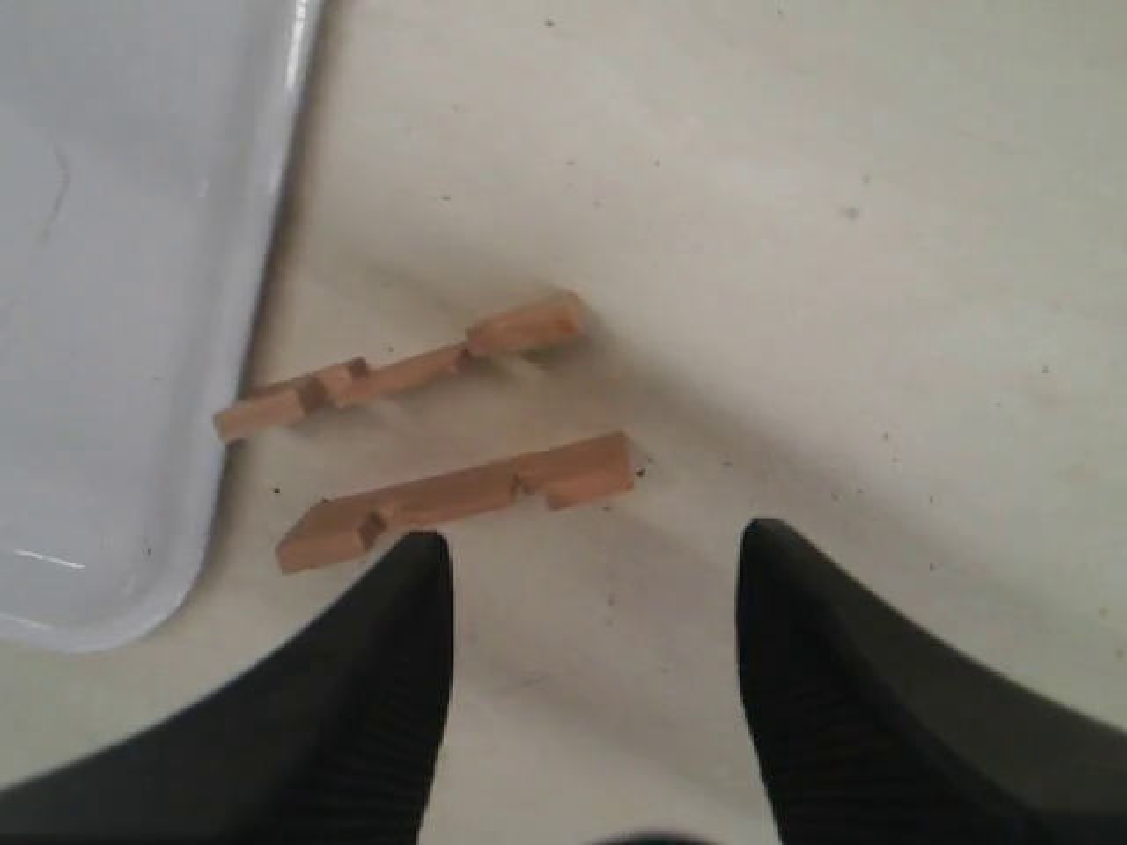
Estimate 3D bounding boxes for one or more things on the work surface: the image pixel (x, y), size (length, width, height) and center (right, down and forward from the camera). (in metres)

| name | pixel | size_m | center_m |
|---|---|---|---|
| orange notched block | [282, 405] | [0.019, 0.007, 0.024] | [-0.061, -0.004, 0.186] |
| orange notched block | [541, 470] | [0.025, 0.005, 0.017] | [0.002, 0.008, 0.191] |

